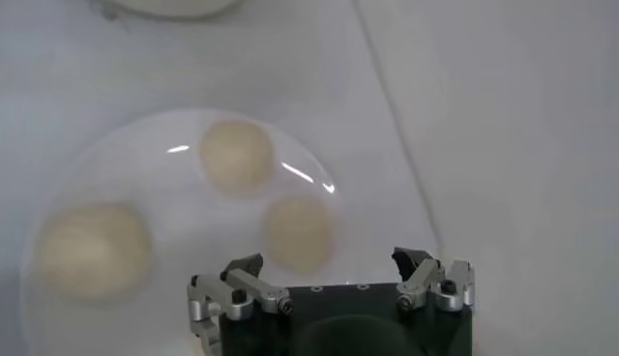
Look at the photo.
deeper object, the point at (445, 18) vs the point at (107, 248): The point at (445, 18).
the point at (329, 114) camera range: 47.7 cm.
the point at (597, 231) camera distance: 32.6 cm.
